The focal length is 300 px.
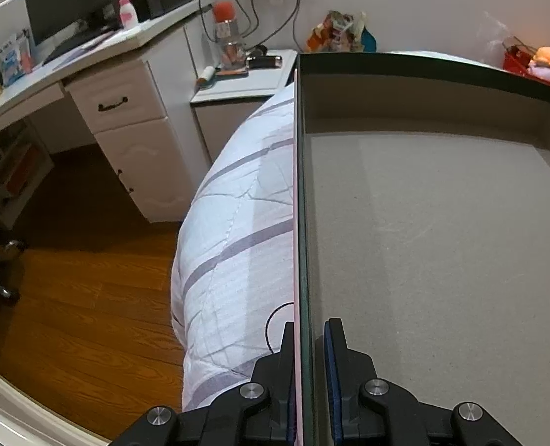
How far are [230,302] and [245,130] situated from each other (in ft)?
0.483

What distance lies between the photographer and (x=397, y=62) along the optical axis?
7.24 inches

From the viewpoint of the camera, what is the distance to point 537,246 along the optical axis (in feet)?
0.433

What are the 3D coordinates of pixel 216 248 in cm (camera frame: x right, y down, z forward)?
(-3.2, 1.3, 16.3)

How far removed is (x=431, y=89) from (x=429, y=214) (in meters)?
0.108

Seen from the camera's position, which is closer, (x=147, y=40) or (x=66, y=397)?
(x=147, y=40)

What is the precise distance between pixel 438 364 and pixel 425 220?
0.080 m

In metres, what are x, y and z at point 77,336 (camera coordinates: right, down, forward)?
(-0.741, 0.387, 0.888)

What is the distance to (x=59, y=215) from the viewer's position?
1316 mm

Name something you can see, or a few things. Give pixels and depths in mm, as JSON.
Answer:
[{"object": "striped bed cover", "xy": [239, 234], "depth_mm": 164}, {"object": "large shallow box", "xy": [465, 249], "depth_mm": 139}, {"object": "bedside cabinet", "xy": [239, 87], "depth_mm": 880}, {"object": "white desk", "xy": [86, 62], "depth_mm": 611}]

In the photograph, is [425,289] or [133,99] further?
[133,99]

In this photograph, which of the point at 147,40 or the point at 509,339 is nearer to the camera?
the point at 509,339

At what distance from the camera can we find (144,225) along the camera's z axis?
1.157 metres

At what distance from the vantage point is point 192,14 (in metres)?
0.809

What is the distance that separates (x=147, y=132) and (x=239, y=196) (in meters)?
0.761

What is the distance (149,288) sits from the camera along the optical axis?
97.4 centimetres

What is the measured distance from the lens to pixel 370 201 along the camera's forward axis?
0.168 metres

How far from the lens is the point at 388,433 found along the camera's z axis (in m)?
0.055
